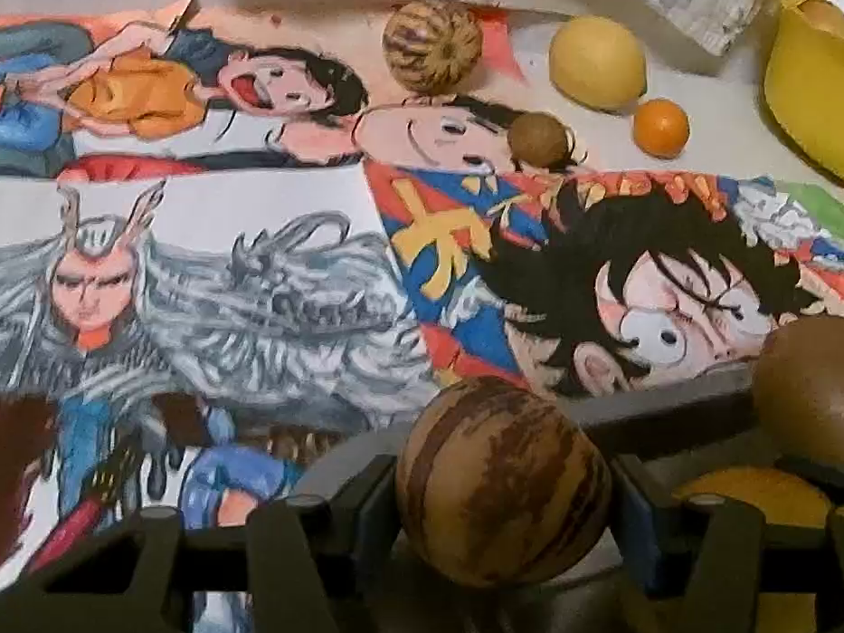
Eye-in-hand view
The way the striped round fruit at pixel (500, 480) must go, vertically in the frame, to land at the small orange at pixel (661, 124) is up.
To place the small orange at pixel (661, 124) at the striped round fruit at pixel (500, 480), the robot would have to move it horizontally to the left in the image.
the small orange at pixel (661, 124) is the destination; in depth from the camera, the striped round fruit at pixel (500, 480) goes farther
